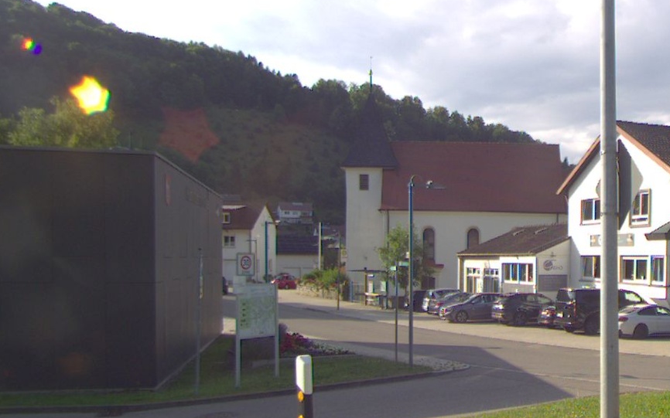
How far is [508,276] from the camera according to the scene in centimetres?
4529

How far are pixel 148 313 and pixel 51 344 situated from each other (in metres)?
2.31

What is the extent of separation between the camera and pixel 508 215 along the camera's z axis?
6608 cm

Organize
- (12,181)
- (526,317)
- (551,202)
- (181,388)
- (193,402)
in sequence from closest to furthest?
(193,402)
(181,388)
(12,181)
(526,317)
(551,202)

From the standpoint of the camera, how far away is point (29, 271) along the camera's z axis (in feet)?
65.9

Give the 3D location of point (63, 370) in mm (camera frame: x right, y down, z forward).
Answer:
(-6465, 3841, 20005)

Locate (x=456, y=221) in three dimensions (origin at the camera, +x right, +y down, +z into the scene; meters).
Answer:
(10.74, 0.95, 66.81)

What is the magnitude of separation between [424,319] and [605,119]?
32.7 metres

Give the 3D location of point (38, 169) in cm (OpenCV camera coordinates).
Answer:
(-689, -81, 2025)

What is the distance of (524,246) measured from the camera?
42.9 metres

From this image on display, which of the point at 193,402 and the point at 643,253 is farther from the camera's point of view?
the point at 643,253

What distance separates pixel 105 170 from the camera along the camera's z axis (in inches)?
799

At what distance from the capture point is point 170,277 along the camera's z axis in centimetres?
2260

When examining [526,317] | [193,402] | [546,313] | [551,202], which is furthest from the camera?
[551,202]

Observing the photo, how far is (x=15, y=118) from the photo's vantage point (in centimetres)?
6091

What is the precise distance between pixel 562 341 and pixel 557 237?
16.5 meters

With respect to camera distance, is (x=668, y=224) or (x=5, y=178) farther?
(x=668, y=224)

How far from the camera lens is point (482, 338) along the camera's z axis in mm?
28071

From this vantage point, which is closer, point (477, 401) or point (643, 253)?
point (477, 401)

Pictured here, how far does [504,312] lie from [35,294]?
23.6m

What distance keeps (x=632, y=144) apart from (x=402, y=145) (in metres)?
36.3

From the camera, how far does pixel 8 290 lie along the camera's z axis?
2006cm

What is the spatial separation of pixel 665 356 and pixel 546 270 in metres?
22.5
